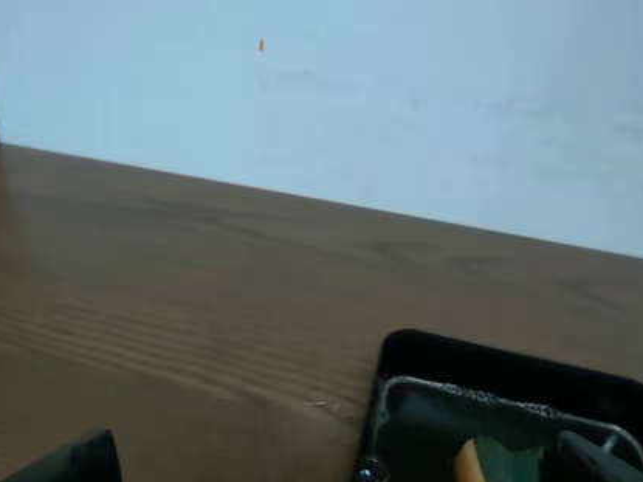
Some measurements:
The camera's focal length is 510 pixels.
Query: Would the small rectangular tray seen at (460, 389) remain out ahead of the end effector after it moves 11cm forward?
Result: Yes.
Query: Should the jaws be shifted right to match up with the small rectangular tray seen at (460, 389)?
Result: Yes.
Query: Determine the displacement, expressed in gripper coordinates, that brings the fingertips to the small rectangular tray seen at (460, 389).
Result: Right by 8.8cm, down by 14.6cm, forward by 20.5cm.
